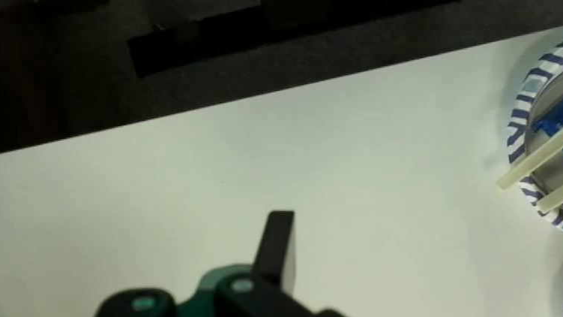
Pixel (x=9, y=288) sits 42.0 cm from the camera.
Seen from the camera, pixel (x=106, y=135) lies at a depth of 40.9 cm.
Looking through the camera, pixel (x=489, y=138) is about 39.4 cm away.
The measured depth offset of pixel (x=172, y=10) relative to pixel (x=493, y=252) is 73.2 cm.
